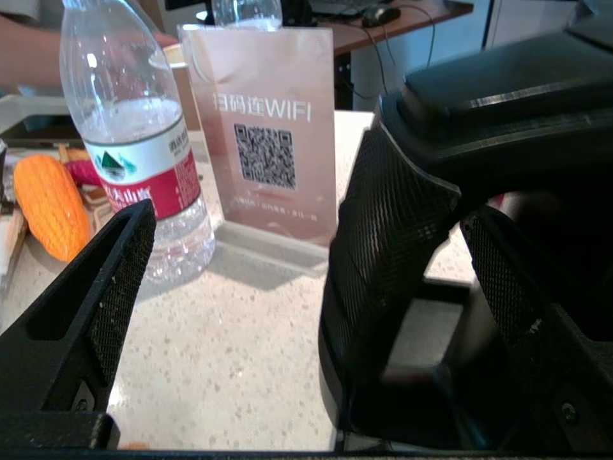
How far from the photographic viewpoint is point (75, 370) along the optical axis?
2.87 inches

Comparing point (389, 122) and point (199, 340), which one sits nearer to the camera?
point (389, 122)

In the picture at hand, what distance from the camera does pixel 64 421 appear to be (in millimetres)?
57

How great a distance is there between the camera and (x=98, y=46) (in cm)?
20.5

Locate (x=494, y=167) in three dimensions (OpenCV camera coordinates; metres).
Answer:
(0.036, -0.012, 0.082)

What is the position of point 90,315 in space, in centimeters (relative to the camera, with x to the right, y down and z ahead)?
(-4.4, 1.7, 8.1)

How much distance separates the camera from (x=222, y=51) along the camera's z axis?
24.5 cm

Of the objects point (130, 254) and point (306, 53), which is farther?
point (306, 53)

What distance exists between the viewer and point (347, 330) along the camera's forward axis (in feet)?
0.374

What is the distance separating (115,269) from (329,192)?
19.4 centimetres

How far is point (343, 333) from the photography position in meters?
0.115

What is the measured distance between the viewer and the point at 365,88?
1.697 metres

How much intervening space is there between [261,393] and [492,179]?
19.2 cm

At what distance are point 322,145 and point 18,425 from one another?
0.222m

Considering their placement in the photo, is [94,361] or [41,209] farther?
[41,209]

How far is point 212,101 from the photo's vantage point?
0.886 feet
